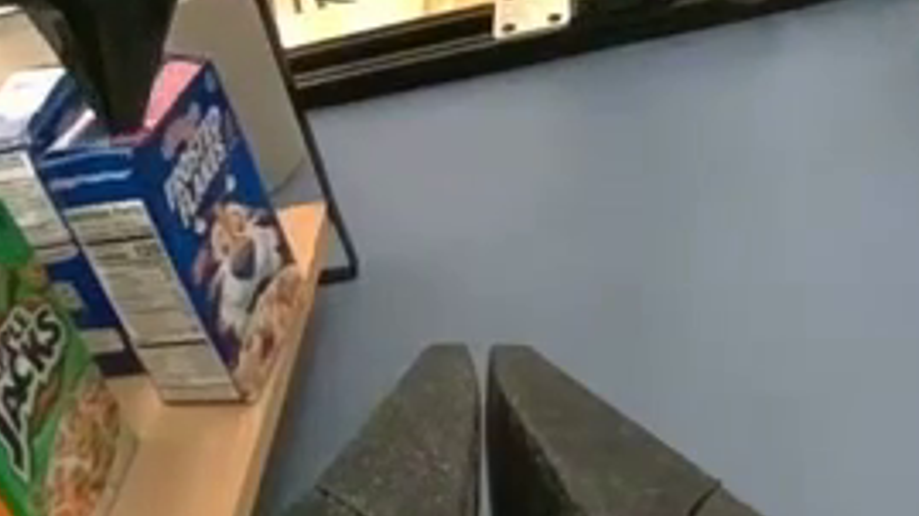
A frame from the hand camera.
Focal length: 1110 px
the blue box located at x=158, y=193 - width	7.5 centimetres
